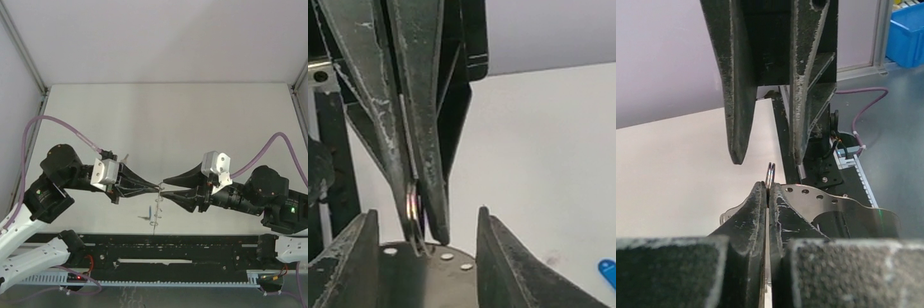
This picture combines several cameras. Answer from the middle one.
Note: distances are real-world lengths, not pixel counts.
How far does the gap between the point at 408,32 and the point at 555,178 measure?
0.541 m

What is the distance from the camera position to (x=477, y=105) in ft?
2.536

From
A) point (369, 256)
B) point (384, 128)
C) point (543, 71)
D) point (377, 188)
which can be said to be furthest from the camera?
point (543, 71)

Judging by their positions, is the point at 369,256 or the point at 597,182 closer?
the point at 369,256

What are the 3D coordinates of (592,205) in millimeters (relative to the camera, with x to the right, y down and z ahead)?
(154, 62, 657)

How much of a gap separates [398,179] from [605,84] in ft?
2.330

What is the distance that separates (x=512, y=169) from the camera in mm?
691

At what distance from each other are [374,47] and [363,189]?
50.3 cm

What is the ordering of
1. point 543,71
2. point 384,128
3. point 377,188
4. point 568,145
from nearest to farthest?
point 384,128, point 377,188, point 568,145, point 543,71

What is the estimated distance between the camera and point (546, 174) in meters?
0.688

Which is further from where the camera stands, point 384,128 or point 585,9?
point 585,9

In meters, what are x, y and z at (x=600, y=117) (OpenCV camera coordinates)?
(0.190, -0.051, 0.772)

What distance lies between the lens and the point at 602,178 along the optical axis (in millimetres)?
690

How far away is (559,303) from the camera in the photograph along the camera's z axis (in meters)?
0.087

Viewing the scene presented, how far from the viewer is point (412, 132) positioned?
16.5 cm

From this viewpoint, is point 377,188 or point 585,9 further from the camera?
point 585,9

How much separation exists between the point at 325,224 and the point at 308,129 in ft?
0.524

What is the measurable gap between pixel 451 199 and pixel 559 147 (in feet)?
0.559

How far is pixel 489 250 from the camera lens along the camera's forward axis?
11.7 centimetres

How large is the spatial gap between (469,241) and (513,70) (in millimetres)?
393

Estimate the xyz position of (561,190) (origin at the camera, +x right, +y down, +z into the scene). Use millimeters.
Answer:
(120, 45, 672)

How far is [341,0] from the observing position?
0.536 feet

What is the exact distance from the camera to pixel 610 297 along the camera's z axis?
57.1 centimetres
